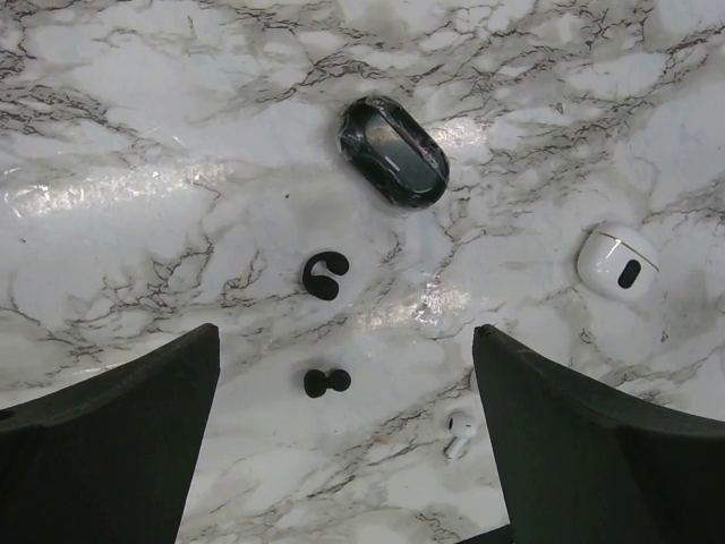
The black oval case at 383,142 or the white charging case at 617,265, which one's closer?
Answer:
the black oval case
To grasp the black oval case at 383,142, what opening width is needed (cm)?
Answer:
about 3.8cm
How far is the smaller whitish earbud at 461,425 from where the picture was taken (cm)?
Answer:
about 28.2cm
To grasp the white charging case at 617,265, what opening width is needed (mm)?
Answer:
about 51mm
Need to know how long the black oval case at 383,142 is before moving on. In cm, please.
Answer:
about 6.5cm
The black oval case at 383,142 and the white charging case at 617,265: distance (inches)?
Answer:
about 6.5in
